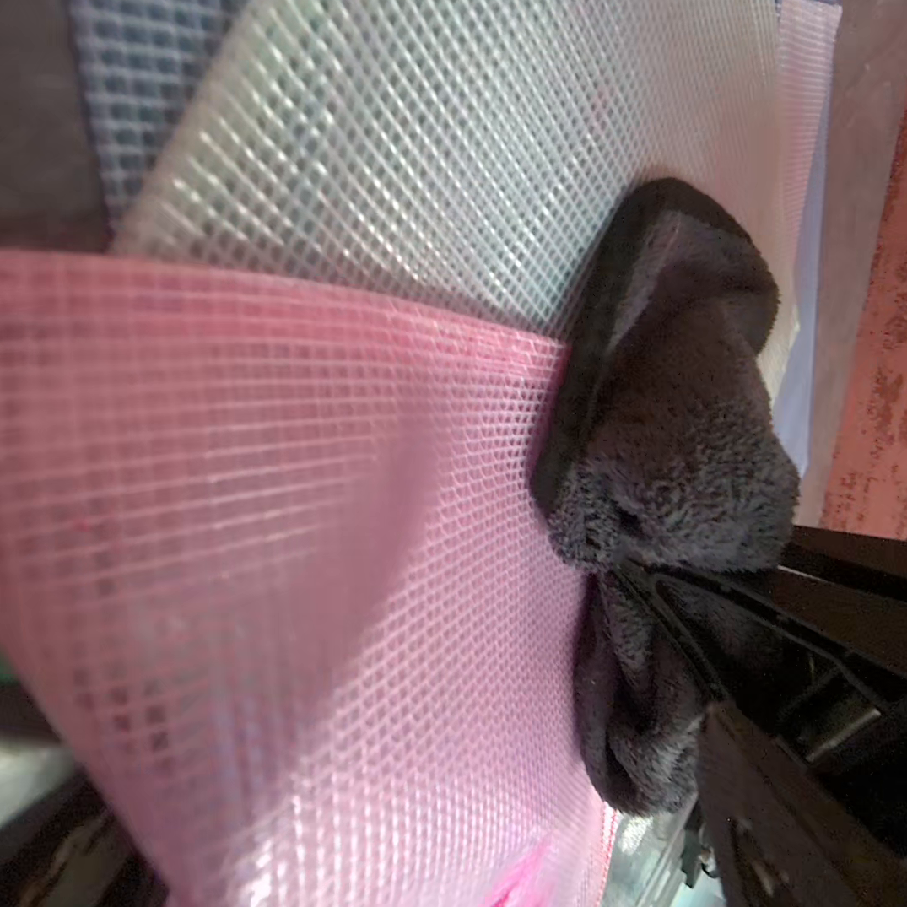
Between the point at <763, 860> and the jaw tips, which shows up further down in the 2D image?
In the 2D image, the point at <763, 860> appears further down.

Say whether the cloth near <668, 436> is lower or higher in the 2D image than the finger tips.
The cloth near <668, 436> is higher in the 2D image.

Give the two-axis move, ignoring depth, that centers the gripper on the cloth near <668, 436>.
To face the cloth near <668, 436> head-on, the hand should translate 5.4cm to the right and 2.1cm up.

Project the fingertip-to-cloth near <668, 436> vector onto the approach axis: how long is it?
The cloth near <668, 436> lies ahead of the gripper tips, along the gripper axis, by 5.8cm.

